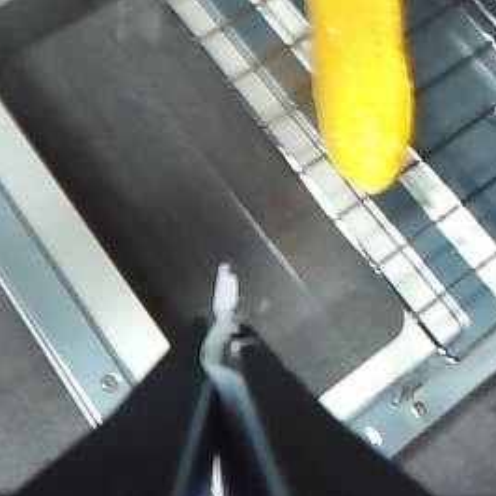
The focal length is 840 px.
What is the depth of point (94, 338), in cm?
32.1
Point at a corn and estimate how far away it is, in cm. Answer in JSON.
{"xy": [355, 17], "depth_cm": 30.6}
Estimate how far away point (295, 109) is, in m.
0.375
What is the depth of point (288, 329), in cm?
37.3
